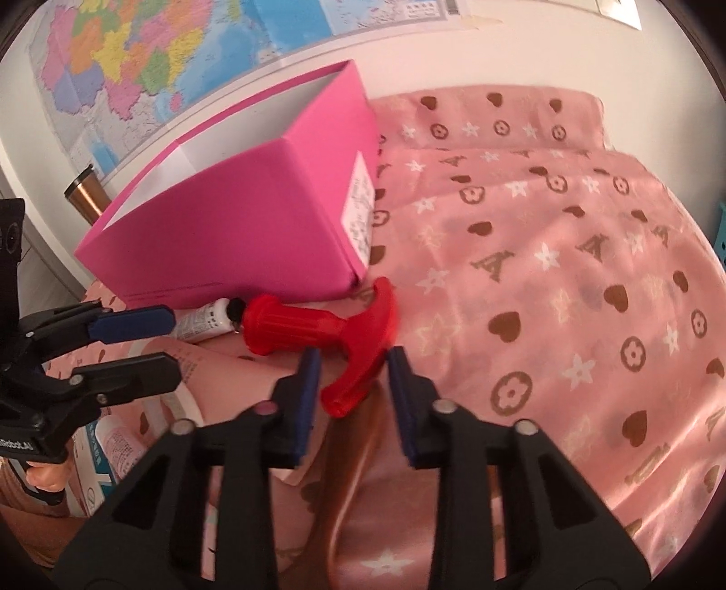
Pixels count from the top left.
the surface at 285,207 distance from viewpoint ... 11.9 cm
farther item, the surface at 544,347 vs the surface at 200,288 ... The surface at 200,288
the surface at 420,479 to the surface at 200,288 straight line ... 18.6 cm
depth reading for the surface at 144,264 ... 17.2 cm
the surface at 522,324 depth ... 12.3 cm
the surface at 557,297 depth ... 12.4 cm
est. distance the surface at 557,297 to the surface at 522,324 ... 2.9 cm
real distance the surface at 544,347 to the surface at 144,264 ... 26.6 cm
